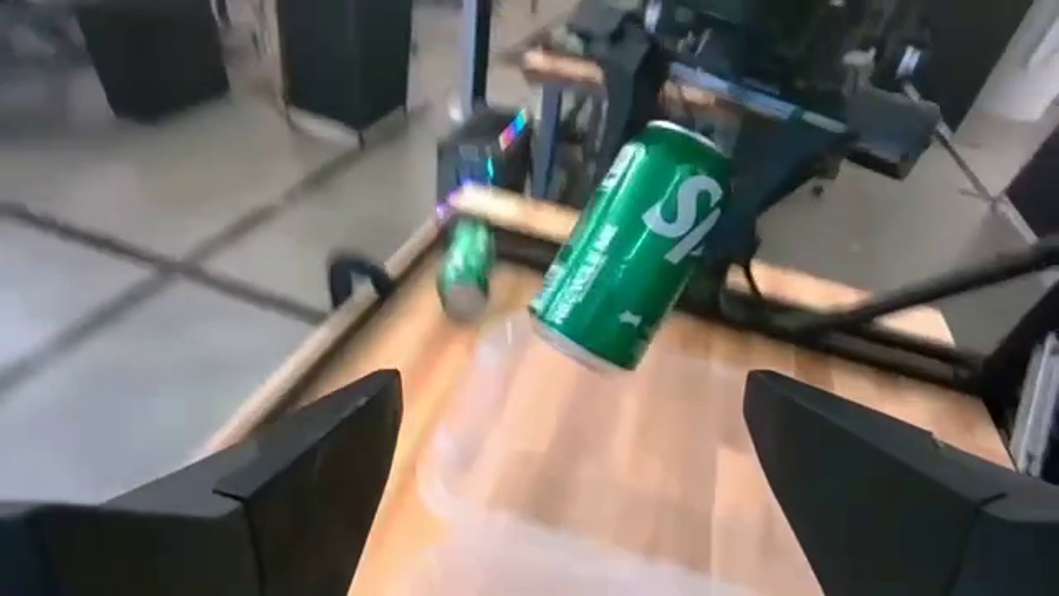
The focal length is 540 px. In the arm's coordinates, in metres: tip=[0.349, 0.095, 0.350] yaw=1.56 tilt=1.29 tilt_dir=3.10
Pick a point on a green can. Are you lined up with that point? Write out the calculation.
Green can: at (619, 272)
Going straight down, the gripper lands: below the image
Gap right in the image ≈ 0.035 m
Gap up in the image ≈ 0.133 m
Image right, in the arm's axes = (cos(yaw), sin(yaw)) = (cos(1.56), sin(1.56)) = (0.011, 1.000)
Image up, in the arm's axes = (-sin(yaw), cos(yaw)) = (-1.000, 0.011)
Move = gap right × image right + gap up × image up = 0.035 × (0.011, 1.000) + 0.133 × (-1.000, 0.011) = (-0.133, 0.036) m
Goal = tip + move = (0.349, 0.095) + (-0.133, 0.036) = (0.216, 0.131) m
Distance to move = √((-0.133)² + 0.036²) = 0.138 m
Lined up (within 0.02 m)? 0.138 ≥ 0.02, so no
